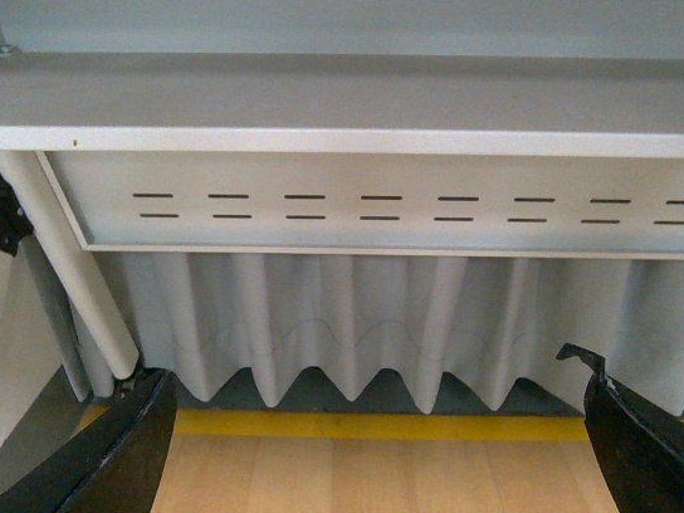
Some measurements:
The estimated depth of the spot at (338, 464) from the camera is 74 centimetres.
Looking through the camera, the spot at (670, 377) is about 72 centimetres away.
The spot at (99, 438) appears at a camera distance of 8 centimetres.
From the lens, the spot at (673, 287) is about 68 centimetres away.
The 3D distance between the spot at (634, 411) and the spot at (670, 377) comes to 78 centimetres.
The spot at (193, 322) has a depth from the camera of 72 centimetres.
In this photo, of the spot at (634, 411) and the spot at (419, 448), the more distant one is the spot at (419, 448).
